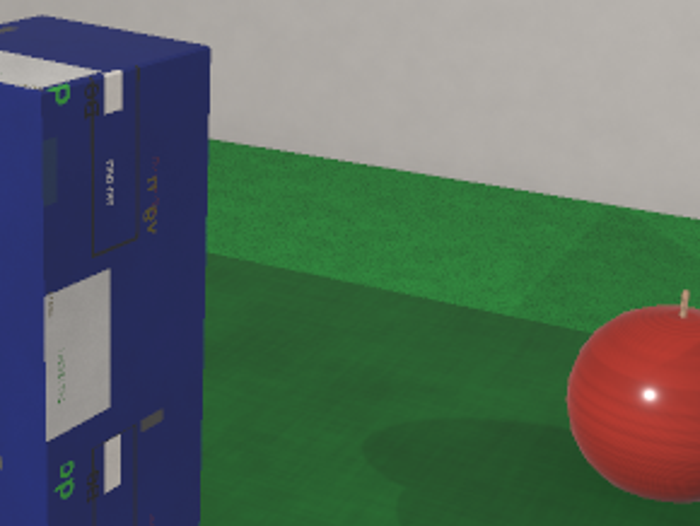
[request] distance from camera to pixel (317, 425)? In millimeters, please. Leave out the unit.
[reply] 628
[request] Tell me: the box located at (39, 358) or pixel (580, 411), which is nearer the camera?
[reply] box located at (39, 358)
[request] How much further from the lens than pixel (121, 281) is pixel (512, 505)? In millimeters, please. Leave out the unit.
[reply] 171
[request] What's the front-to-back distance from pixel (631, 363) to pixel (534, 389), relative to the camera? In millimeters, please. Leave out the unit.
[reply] 117
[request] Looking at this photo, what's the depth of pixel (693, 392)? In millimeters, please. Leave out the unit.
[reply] 547
